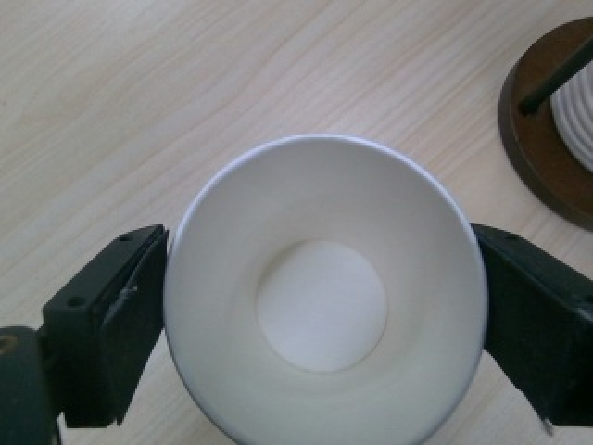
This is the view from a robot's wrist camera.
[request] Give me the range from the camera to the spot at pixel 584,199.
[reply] 6.9 inches
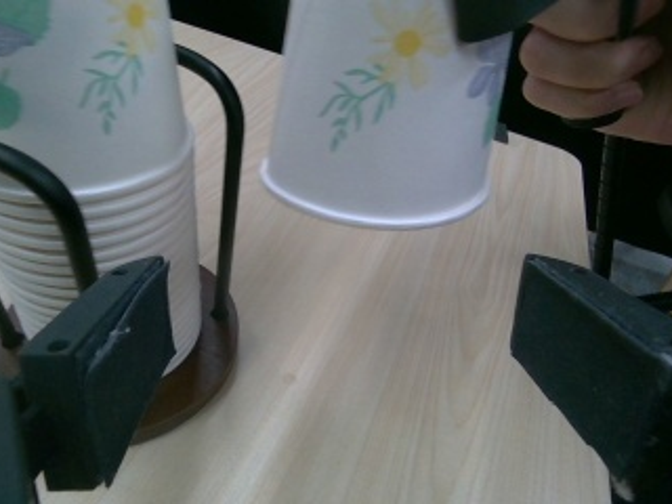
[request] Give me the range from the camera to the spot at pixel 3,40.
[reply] 3.7 inches
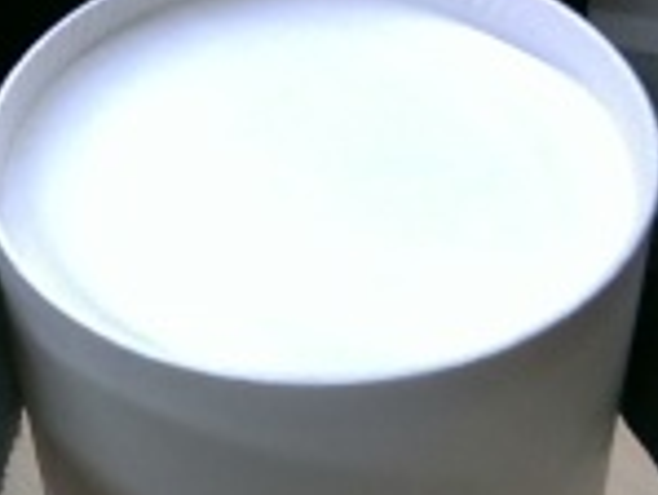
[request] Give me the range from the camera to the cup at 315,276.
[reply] 2.9 inches
